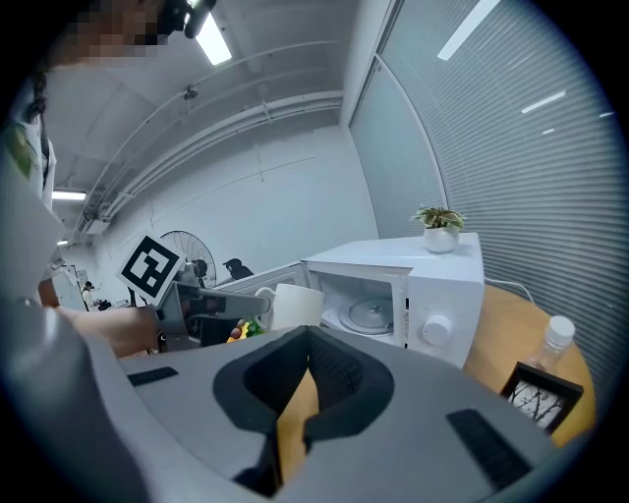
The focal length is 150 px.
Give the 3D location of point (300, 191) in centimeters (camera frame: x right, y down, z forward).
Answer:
(-16.1, -86.3, 198.9)

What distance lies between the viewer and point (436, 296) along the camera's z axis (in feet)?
0.48

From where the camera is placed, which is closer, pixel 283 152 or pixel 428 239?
pixel 428 239

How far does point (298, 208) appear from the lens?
2008 mm

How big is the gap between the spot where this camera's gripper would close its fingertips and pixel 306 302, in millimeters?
103

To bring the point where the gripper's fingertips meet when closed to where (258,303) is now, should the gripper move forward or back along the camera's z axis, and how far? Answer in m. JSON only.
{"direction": "forward", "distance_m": 0.081}

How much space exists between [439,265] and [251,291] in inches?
16.93

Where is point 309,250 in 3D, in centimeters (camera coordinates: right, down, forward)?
(-3.7, -3.3, 205.3)

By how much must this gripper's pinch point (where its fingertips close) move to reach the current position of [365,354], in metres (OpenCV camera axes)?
(0.035, 0.001, -0.040)

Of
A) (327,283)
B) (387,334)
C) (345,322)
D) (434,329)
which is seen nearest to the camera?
(434,329)

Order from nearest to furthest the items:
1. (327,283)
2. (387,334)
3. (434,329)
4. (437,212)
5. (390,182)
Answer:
(434,329)
(437,212)
(387,334)
(327,283)
(390,182)

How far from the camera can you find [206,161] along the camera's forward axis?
1.92 meters

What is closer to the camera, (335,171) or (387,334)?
(387,334)

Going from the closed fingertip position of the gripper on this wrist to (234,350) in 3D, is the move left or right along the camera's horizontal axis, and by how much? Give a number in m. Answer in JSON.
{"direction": "left", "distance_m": 0.035}

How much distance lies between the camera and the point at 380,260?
0.26 m

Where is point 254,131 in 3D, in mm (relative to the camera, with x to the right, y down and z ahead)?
(-915, -1930, 1883)

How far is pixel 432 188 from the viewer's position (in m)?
0.78

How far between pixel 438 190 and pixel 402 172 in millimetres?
415

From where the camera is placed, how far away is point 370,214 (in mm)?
1940

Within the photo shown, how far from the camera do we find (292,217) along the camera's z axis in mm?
2019

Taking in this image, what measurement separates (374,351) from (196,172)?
304.6cm

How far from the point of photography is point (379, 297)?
0.51 m

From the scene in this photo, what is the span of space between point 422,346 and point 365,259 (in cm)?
18.8

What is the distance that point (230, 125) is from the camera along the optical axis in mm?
1438

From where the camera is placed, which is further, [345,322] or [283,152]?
[283,152]

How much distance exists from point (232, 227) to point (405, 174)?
2.21m

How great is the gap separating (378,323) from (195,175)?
303.7cm
